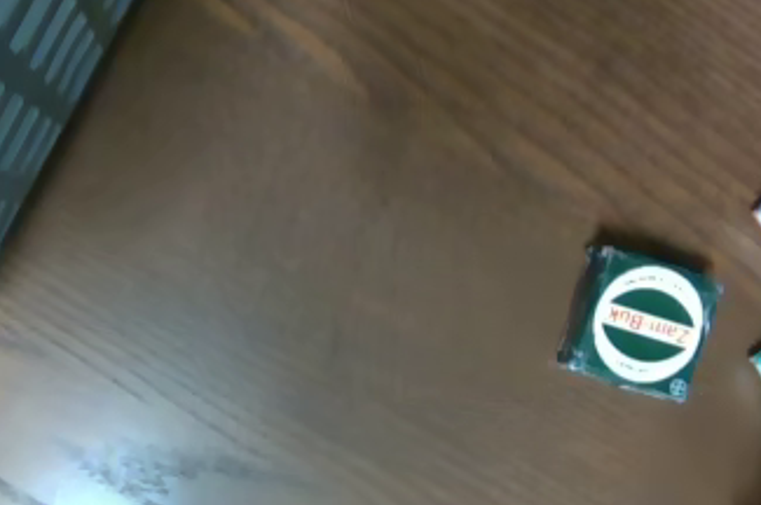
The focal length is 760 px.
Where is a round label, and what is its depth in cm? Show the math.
Position in the image: (652, 312)
Endpoints: (648, 267), (648, 382)
Apparent size = 382 - 267 = 115 px
True size ~ 5.5 cm
Distance = focal length * true size / apparent size = 760 * 5.5 / 115 = 36.3 cm
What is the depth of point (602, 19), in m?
0.370
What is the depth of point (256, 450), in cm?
38.1
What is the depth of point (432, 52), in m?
0.365
